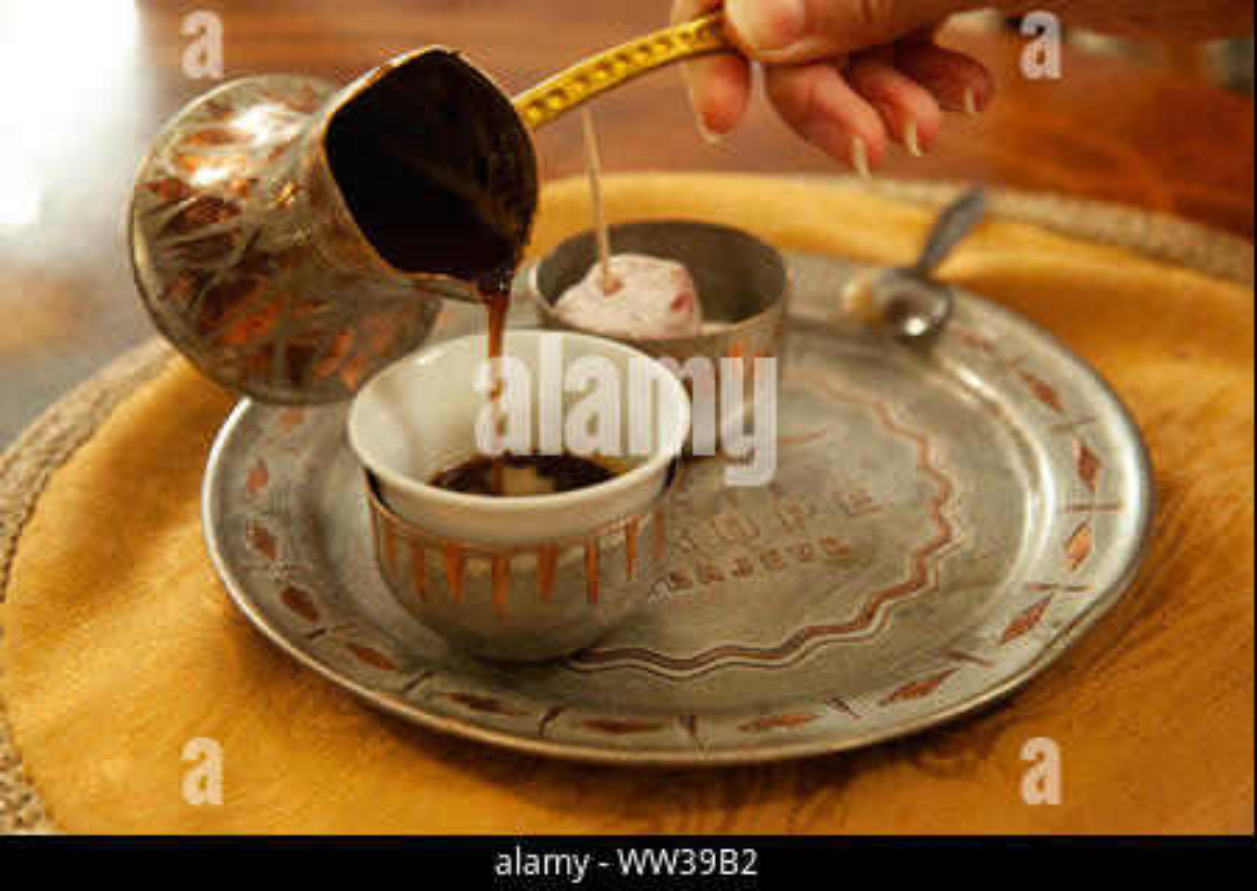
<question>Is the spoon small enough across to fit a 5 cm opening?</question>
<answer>yes</answer>
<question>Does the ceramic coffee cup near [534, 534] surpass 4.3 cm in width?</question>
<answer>yes</answer>
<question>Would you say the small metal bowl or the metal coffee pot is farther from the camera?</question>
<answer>The small metal bowl.</answer>
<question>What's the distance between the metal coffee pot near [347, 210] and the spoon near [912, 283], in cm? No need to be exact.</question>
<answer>~20 cm</answer>
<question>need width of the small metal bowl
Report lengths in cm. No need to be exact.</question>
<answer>I'd estimate 6 cm.</answer>
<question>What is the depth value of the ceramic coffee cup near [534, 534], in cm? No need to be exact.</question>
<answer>That's 40 cm.</answer>
